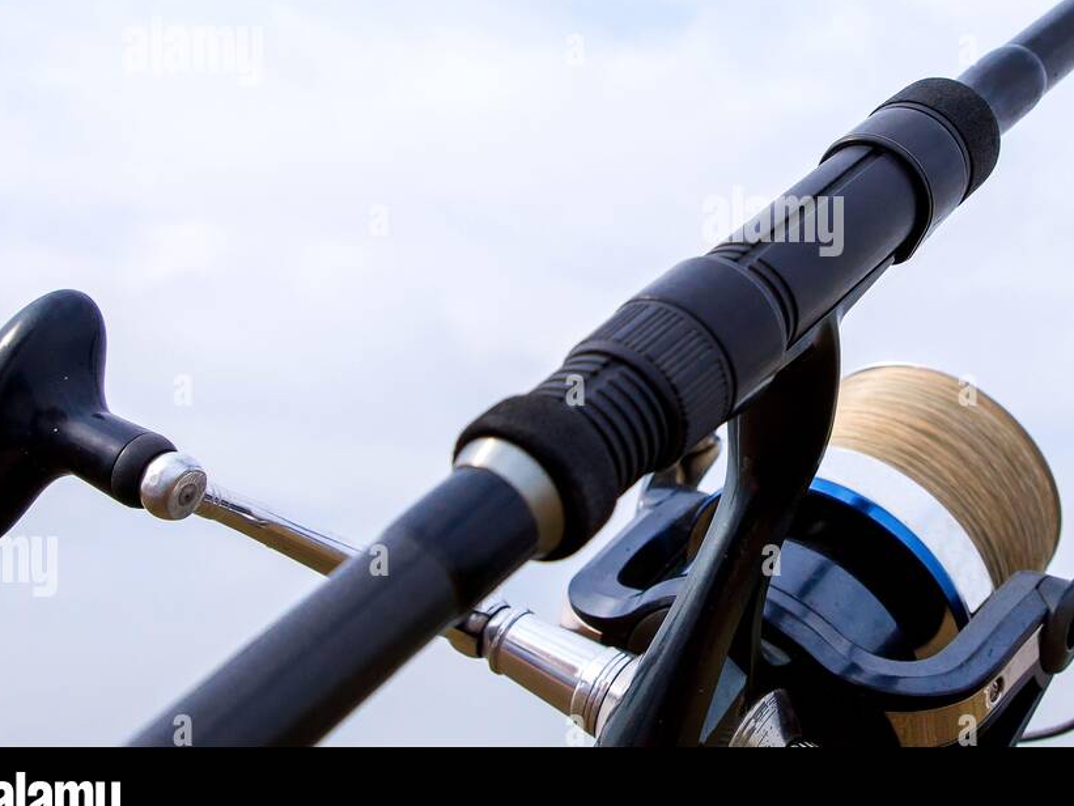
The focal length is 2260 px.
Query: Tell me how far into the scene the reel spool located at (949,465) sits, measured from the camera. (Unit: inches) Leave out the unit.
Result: 16.1
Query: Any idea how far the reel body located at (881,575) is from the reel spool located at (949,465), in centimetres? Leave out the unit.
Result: 3.8
